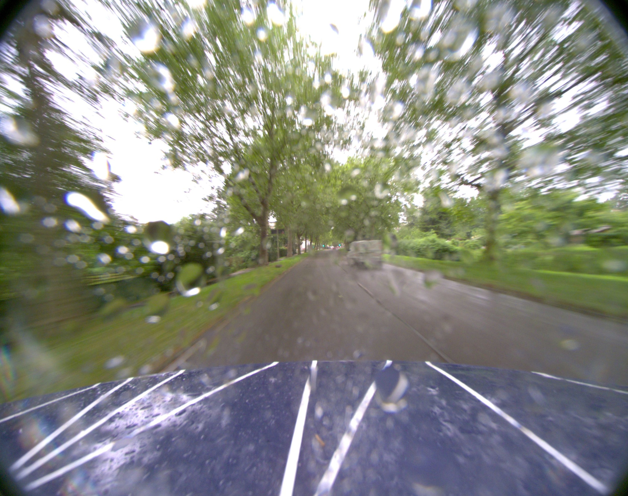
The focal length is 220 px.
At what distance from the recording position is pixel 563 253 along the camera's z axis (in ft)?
55.0

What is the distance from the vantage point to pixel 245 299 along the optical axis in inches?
270

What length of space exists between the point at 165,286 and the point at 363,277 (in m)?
13.5

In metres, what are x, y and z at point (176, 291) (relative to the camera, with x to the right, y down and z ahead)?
(-9.62, 2.85, 15.35)

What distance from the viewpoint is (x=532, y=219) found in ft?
67.3

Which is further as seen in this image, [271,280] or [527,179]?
[527,179]

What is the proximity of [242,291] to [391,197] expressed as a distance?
3372 cm

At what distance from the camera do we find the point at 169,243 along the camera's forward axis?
1577cm

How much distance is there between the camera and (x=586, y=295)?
17.4 ft

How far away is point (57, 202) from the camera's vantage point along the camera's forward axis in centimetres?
365

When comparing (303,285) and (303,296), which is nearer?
(303,296)

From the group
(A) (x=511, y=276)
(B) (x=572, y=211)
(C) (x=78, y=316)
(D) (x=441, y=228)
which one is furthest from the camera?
(D) (x=441, y=228)

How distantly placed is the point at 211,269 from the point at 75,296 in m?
14.1

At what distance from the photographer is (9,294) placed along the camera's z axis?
8.23 m

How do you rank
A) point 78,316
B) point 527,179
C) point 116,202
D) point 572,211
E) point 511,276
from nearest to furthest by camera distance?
point 78,316 < point 511,276 < point 116,202 < point 527,179 < point 572,211

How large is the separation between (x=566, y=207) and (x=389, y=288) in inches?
982

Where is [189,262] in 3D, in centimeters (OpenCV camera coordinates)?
(-969, 95, 1703)

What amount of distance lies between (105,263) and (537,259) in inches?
1167

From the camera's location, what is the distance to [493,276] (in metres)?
8.34

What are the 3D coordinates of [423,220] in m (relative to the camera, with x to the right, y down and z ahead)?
(29.35, -8.26, 59.72)

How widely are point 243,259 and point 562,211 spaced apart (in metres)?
34.3

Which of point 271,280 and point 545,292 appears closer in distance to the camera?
point 545,292

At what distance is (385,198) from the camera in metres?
36.5
